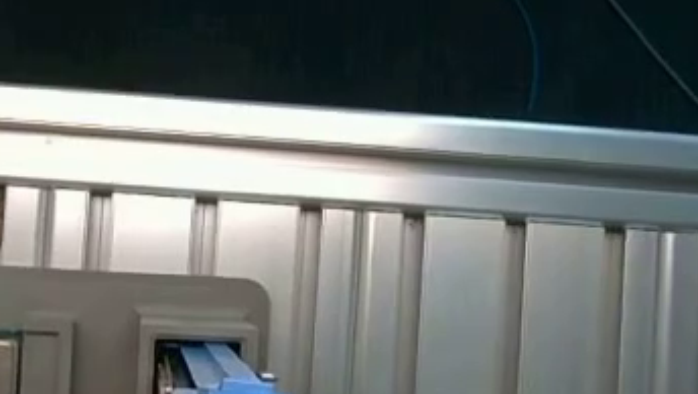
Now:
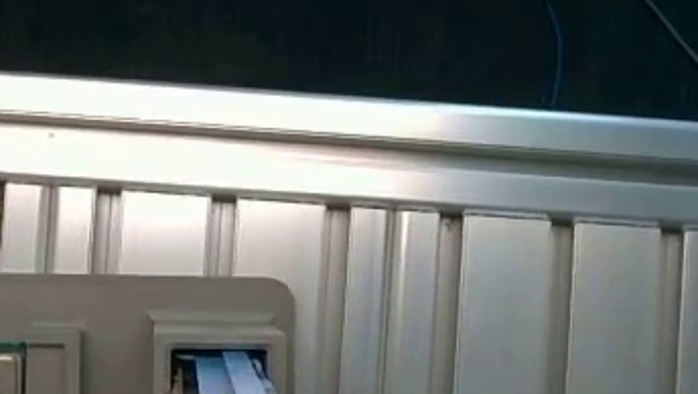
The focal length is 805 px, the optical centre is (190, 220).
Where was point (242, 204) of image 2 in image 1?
[223, 205]
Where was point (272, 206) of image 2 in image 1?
[251, 207]
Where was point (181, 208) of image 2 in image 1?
[168, 209]
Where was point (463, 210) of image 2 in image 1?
[425, 210]
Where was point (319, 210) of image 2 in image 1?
[293, 211]
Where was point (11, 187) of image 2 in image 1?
[11, 190]
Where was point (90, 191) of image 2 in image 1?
[84, 194]
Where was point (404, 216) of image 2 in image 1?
[371, 216]
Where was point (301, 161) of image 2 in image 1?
[277, 166]
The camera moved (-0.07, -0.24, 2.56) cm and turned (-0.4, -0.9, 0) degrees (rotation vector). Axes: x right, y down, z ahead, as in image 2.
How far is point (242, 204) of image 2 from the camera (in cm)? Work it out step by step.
Same point in image 1: (223, 205)
Lens distortion: small
Without the rotation = (223, 205) rotated by (0.4, 0.9, 0) degrees = (236, 199)
Shift in x = 236 − 242 = -6 px, too small to triangulate
Depth by eye ≈ 28.0 cm
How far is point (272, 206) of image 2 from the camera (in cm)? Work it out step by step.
Same point in image 1: (251, 207)
Lens distortion: small
Without the rotation = (251, 207) rotated by (0.4, 0.9, 0) degrees = (264, 201)
Shift in x = 264 − 272 = -8 px, too small to triangulate
Depth by eye ≈ 28.0 cm
